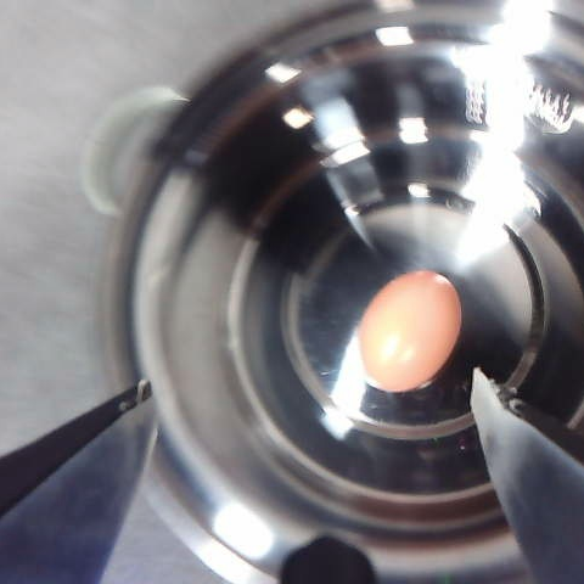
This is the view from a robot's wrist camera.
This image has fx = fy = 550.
How wide is the brown egg where the fingers would close on it?
A) 1.6 cm B) 4.1 cm C) 2.6 cm
Answer: B) 4.1 cm
I want to know how far the brown egg is from the camera.
A) 116.8 cm B) 68.4 cm C) 23.4 cm D) 40.0 cm
Answer: C) 23.4 cm
